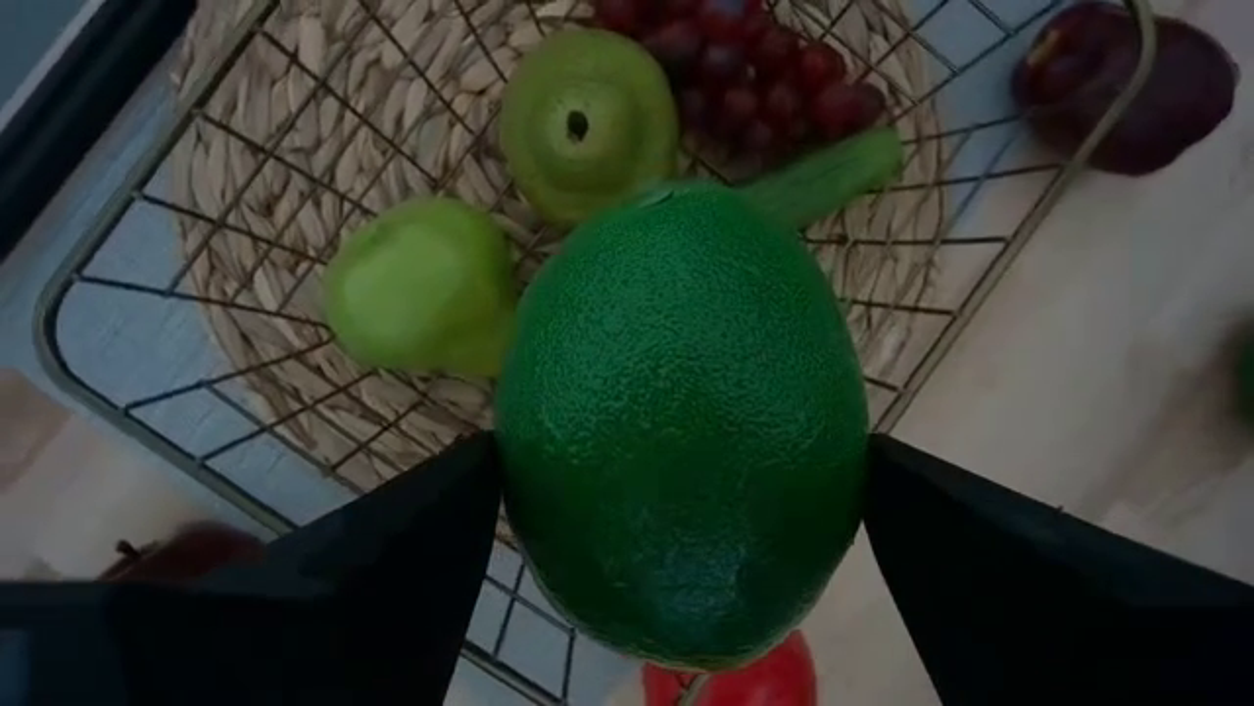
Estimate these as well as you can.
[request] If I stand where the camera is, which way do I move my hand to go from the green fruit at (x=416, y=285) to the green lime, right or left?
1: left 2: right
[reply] 2
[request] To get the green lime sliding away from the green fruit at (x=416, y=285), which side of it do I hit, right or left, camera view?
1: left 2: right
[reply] 1
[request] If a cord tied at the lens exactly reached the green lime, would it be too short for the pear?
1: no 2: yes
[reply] 2
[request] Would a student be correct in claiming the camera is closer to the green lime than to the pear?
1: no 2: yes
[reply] 2
